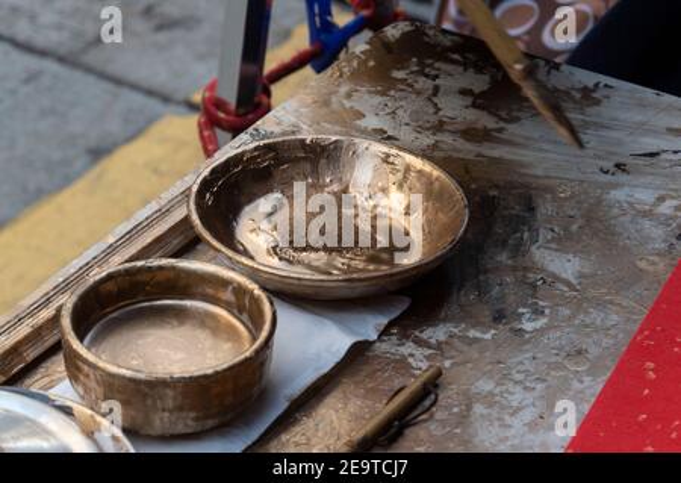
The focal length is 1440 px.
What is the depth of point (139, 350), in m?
0.84
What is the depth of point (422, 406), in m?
0.85
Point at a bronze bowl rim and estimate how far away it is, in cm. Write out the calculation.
Pixel: (312, 274)
Opposite edges: (188, 208), (466, 220)
Size in the image = √((466 - 188)² + (220 - 208)²) = 278 px
Actual size ≈ 17.0 cm
Distance from the camera = focal length × actual size / size in the image = 1440 × 17.0 / 278 = 88.1 cm
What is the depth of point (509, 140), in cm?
108.4
